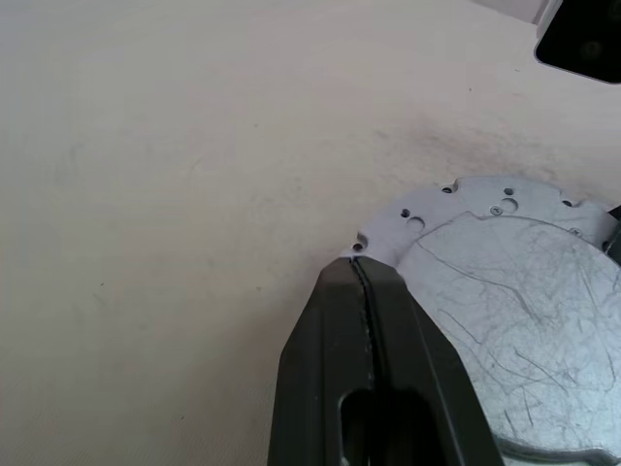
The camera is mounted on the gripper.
Are the camera and the holed flange near [456, 199] separated by more than 54 mm? (Y/N)
=> Y
depth of point [512, 254]
=> around 100 mm
What's the z-distance of point [458, 146] from the camera?
=> around 224 mm
What's the spatial distance between point [435, 311] and point [512, 254]?
=> around 28 mm
nearer the camera? point [325, 157] or point [489, 203]
=> point [489, 203]
Camera distance of point [435, 311]?
=> around 92 mm
Work out how far point [500, 446] is from the camera's viewpoint.
=> around 74 mm
What is the depth value of point [314, 190]?
=> around 178 mm
